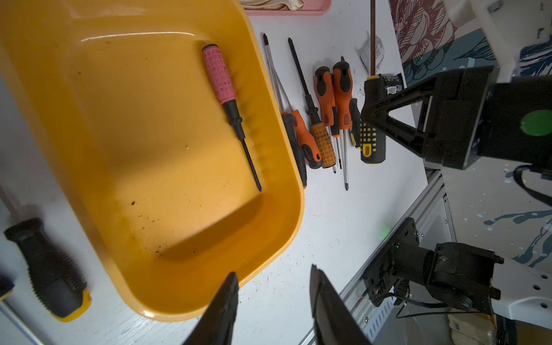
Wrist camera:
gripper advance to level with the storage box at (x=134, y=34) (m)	0.151
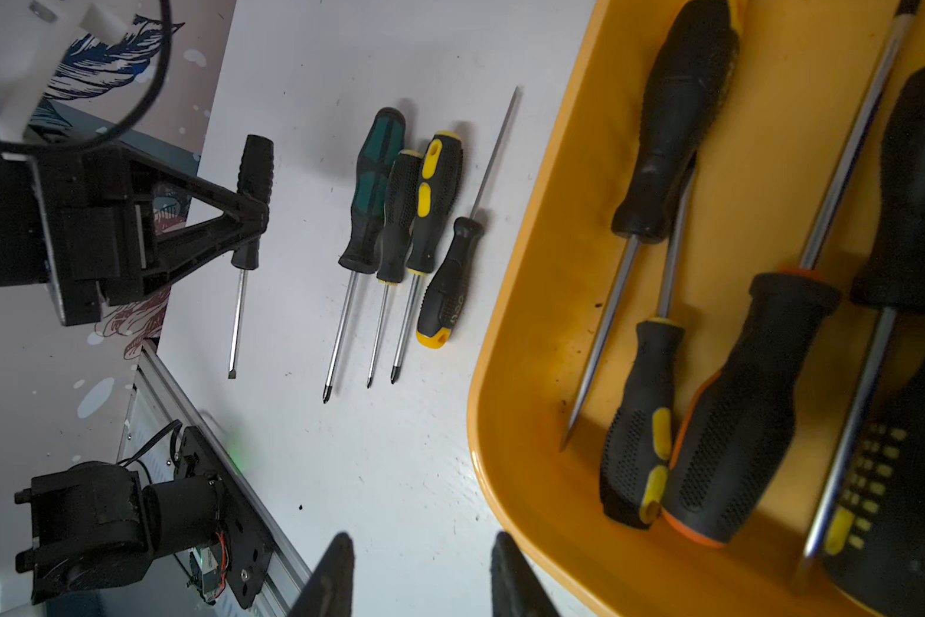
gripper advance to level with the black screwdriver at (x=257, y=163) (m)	0.168
